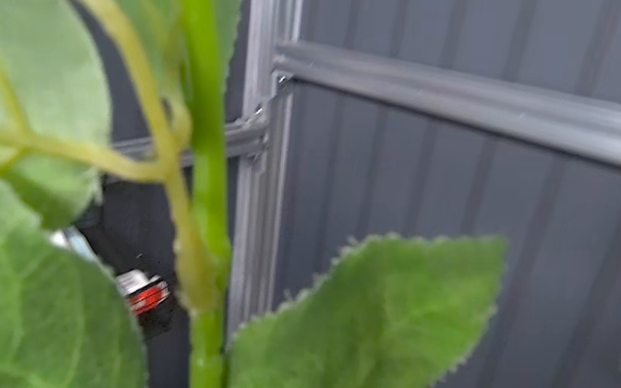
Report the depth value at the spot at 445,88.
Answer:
49.8 centimeters
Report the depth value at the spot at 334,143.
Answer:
60.7 centimeters
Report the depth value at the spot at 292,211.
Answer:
67.2 centimeters
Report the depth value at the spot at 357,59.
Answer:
55.9 centimeters
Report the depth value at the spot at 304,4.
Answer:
60.2 centimeters
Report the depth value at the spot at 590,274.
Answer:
45.4 centimeters
